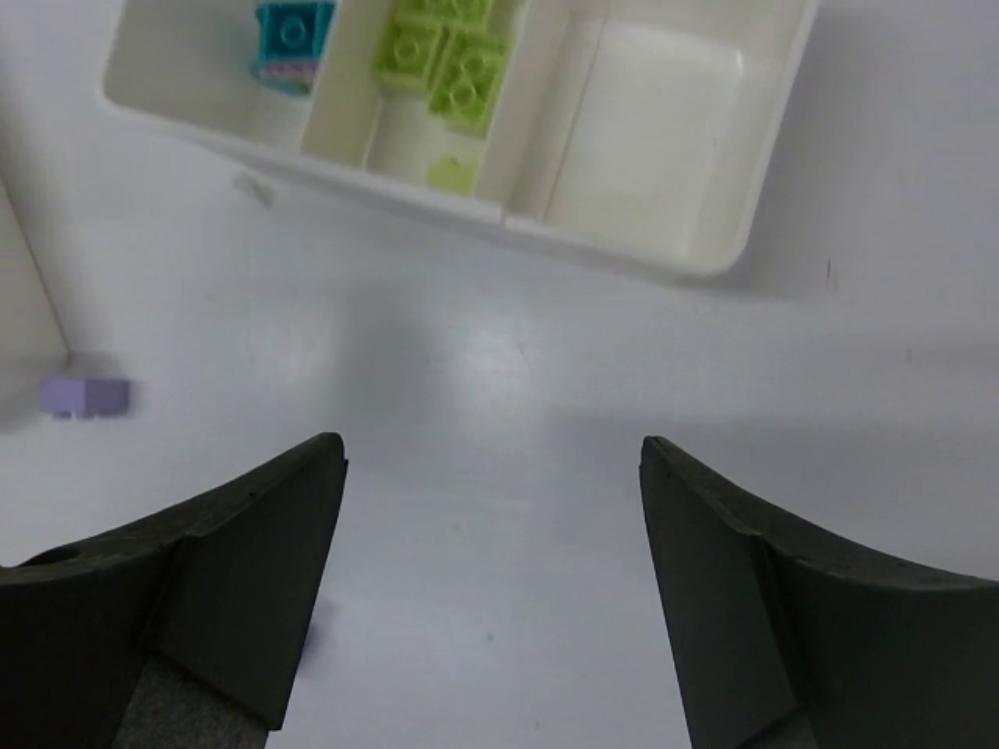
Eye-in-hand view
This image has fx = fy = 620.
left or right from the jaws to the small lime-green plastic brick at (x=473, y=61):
left
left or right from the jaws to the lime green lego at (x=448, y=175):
left
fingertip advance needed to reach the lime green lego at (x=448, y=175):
18cm
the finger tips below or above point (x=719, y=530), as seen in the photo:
above
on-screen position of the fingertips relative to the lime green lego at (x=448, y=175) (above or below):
below
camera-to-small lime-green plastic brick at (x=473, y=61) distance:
31cm
